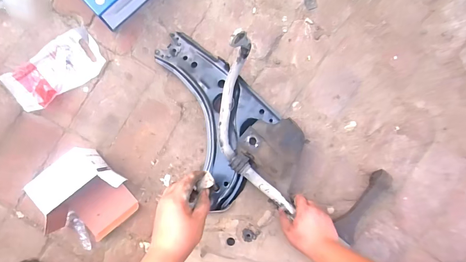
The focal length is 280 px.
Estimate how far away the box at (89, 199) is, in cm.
64.9
